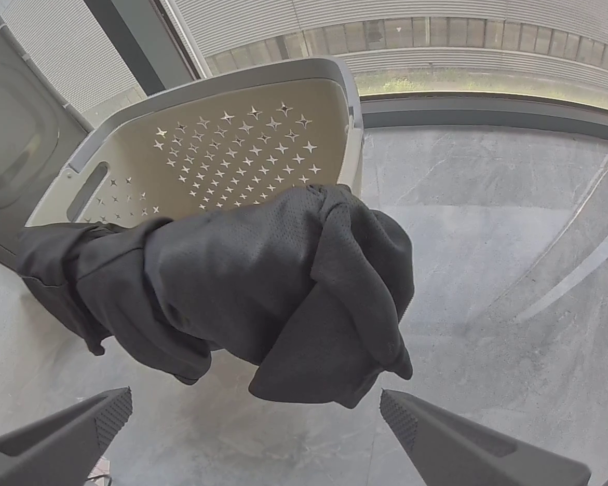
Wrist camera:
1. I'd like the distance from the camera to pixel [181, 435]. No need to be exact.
38 cm
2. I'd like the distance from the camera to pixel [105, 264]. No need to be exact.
16 cm
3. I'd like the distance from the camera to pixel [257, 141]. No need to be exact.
32 cm
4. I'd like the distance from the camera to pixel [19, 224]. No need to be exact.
35 cm
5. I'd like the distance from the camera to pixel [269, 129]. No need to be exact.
31 cm
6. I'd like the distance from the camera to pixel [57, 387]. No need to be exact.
46 cm
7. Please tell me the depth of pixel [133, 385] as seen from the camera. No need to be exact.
45 cm
